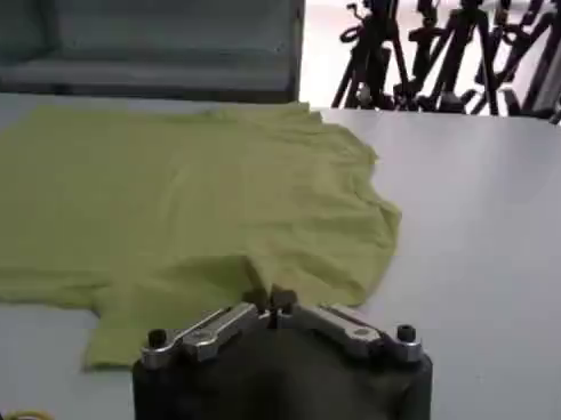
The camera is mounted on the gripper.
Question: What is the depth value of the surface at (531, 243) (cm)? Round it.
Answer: 34 centimetres

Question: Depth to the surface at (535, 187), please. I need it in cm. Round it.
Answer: 43 centimetres

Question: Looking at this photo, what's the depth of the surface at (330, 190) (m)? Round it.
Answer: 0.40 metres

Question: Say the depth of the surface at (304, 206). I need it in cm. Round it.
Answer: 37 centimetres

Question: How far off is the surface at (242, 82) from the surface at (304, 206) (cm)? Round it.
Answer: 83 centimetres

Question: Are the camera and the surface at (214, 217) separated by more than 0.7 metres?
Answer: no

